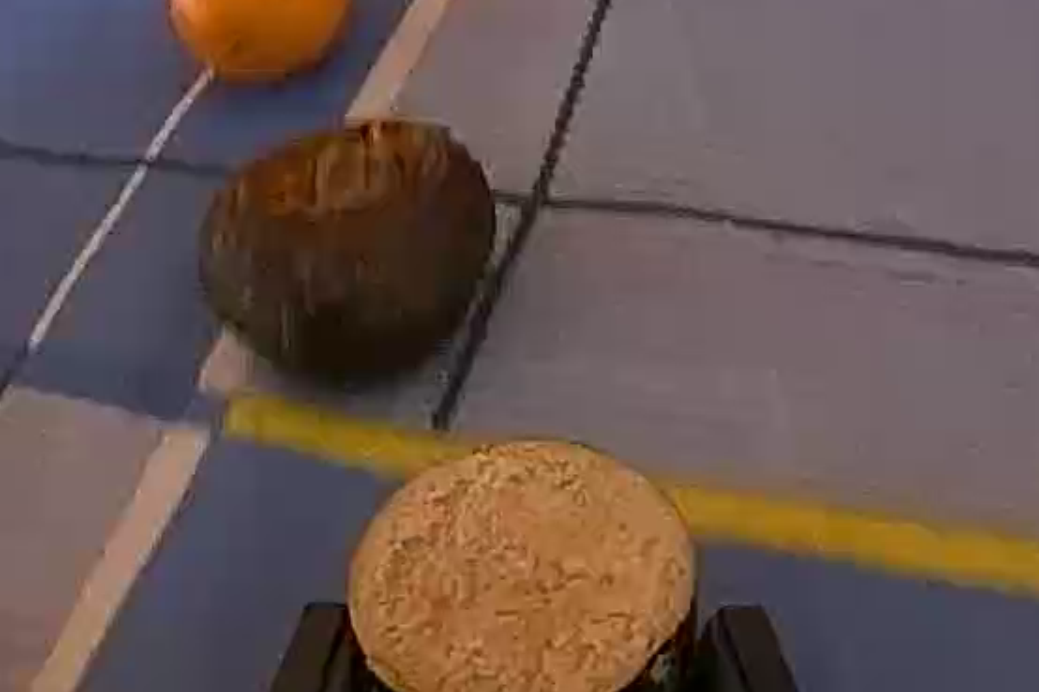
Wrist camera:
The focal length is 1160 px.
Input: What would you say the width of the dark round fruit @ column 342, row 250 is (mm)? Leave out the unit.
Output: 43
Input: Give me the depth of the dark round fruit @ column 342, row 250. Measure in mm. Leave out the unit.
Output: 157
